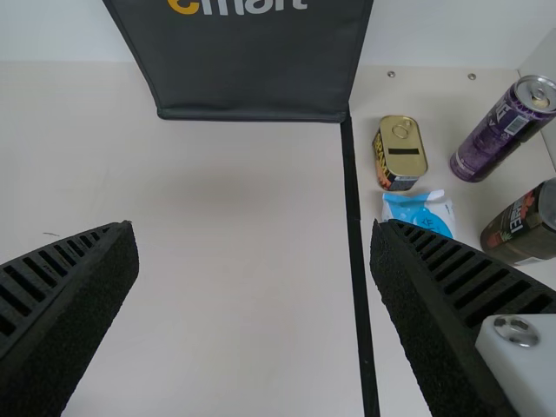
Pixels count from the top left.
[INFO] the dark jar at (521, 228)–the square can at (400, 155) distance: 165 millimetres
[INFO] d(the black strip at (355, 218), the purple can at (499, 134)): 202 millimetres
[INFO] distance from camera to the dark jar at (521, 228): 376 millimetres
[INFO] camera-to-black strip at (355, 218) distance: 474 millimetres
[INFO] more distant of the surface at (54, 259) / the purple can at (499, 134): the purple can at (499, 134)
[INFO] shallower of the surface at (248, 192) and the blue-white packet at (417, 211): the blue-white packet at (417, 211)
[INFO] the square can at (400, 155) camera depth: 461 millimetres
